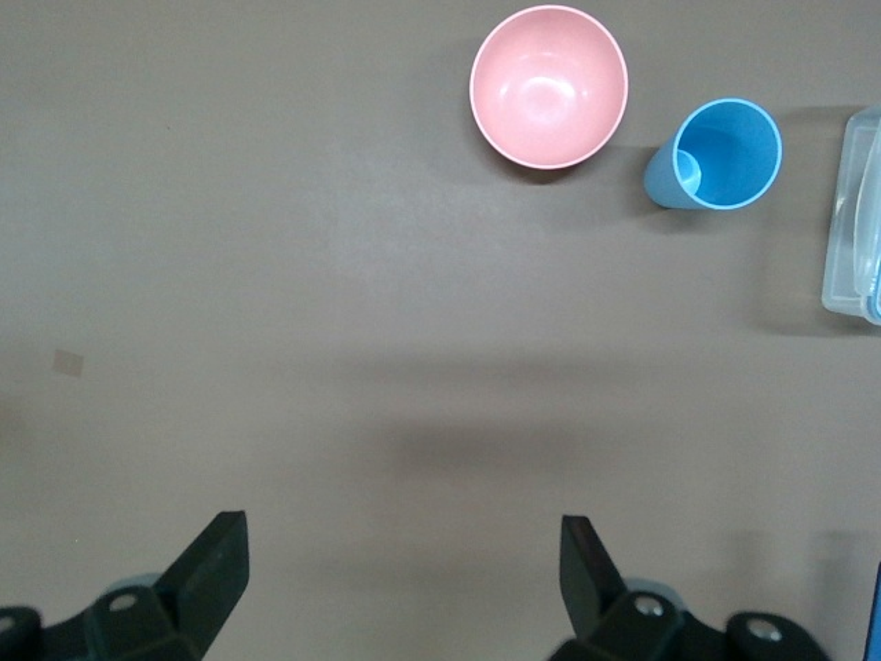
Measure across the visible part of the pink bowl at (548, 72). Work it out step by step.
True span ≈ 13.5 cm
Edge pixels: (470, 87), (627, 87)
Apparent span = 627 − 470 = 157 px
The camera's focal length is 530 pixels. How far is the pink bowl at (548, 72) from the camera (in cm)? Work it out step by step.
Depth = focal length × true span / apparent span = 530 × 13.5 / 157 = 45.6 cm
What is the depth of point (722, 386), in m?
0.534
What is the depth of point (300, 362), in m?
0.541
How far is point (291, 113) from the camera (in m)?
0.513
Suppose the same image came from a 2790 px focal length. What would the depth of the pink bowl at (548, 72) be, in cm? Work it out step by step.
Depth = focal length × true span / apparent span = 2790 × 13.5 / 157 = 239.9 cm
